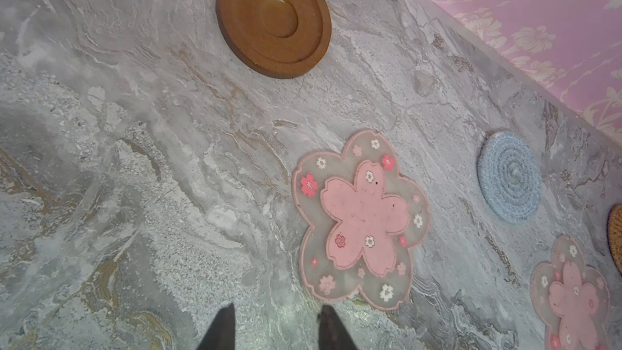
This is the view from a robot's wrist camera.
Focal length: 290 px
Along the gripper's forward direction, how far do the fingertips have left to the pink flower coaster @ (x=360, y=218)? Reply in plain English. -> The fingertips would come level with the pink flower coaster @ (x=360, y=218) after a forward move of 15.7 centimetres.
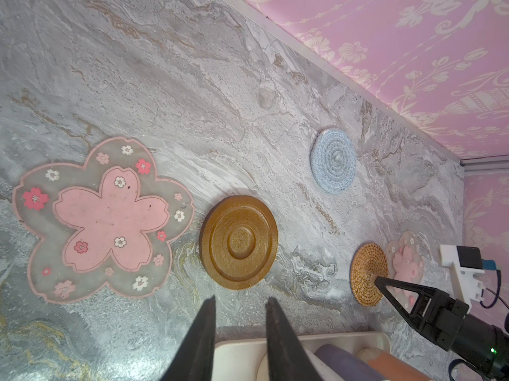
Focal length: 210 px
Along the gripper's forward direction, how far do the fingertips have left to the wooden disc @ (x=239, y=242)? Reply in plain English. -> The fingertips would come level with the wooden disc @ (x=239, y=242) after a forward move of 15.4 centimetres.
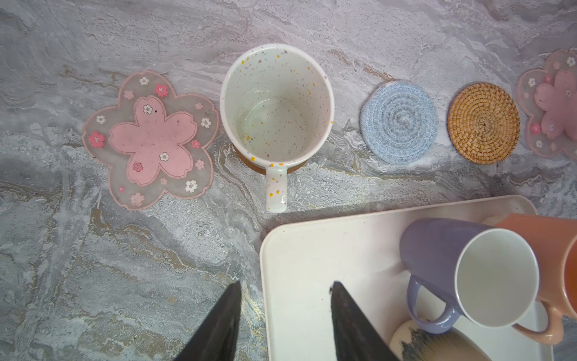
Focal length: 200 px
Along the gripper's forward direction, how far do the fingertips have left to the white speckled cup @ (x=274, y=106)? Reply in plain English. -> The fingertips would come level with the white speckled cup @ (x=274, y=106) after a forward move of 19.0 centimetres.
